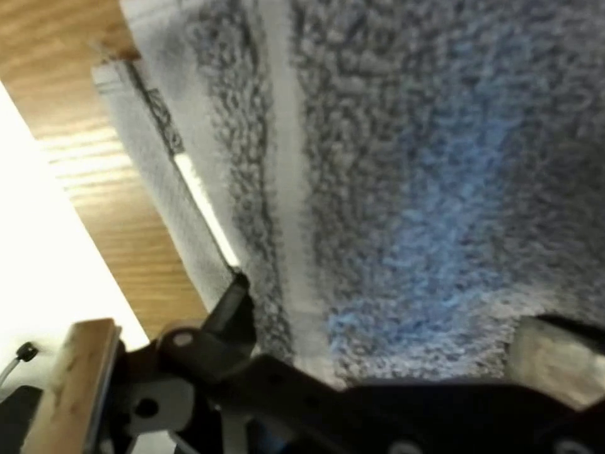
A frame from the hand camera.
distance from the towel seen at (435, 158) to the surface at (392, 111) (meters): 0.015
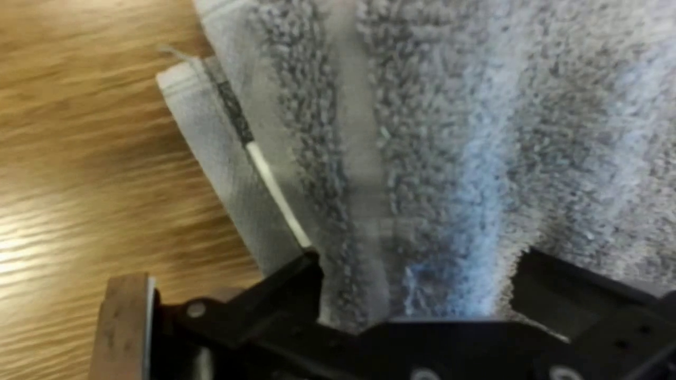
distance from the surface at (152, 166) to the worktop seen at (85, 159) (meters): 0.021
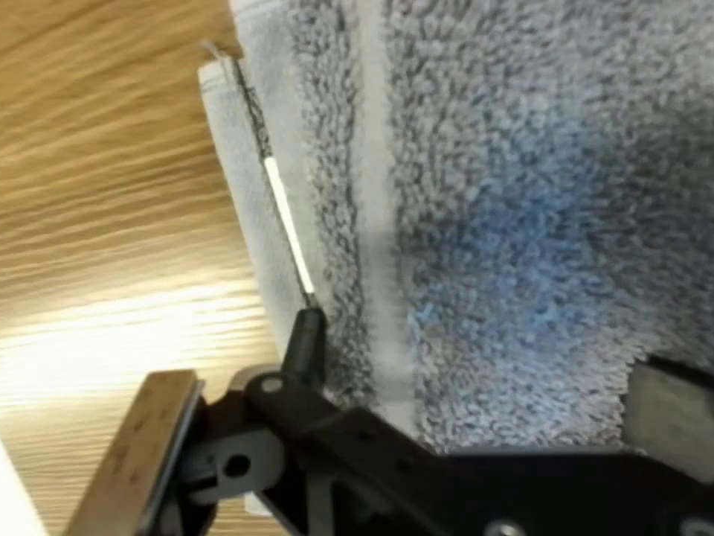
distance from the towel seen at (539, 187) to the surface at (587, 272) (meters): 0.025
